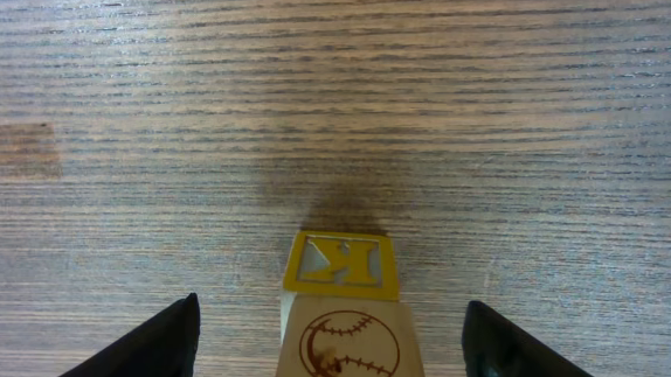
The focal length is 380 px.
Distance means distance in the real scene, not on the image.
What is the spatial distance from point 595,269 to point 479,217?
0.043 metres

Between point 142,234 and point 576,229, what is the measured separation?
0.453 ft

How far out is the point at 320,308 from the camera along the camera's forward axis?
3.47 inches

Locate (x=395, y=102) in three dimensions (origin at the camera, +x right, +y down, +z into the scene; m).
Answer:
(0.016, -0.024, 0.103)

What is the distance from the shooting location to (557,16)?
9.3cm

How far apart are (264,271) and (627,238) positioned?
0.376 feet

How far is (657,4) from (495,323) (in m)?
0.086

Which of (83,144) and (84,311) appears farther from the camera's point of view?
(84,311)

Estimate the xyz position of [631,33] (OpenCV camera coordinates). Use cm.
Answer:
(7.4, -3.9, 9.4)

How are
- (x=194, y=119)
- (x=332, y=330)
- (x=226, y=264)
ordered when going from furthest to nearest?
(x=226, y=264) > (x=194, y=119) > (x=332, y=330)

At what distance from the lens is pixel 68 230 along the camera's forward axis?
0.412 ft

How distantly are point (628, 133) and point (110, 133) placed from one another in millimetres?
147

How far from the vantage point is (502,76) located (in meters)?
0.099

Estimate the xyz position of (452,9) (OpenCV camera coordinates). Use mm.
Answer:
(29, -45, 93)

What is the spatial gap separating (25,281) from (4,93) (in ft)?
0.228

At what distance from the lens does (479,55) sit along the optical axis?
0.097 meters

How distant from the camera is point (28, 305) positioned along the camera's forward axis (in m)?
0.140

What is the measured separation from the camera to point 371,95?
4.04 inches

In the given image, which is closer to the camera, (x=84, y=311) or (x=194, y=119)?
(x=194, y=119)

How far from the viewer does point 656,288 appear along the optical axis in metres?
0.123

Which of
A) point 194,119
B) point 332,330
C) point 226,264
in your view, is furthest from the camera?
point 226,264

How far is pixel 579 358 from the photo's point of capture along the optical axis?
0.137m
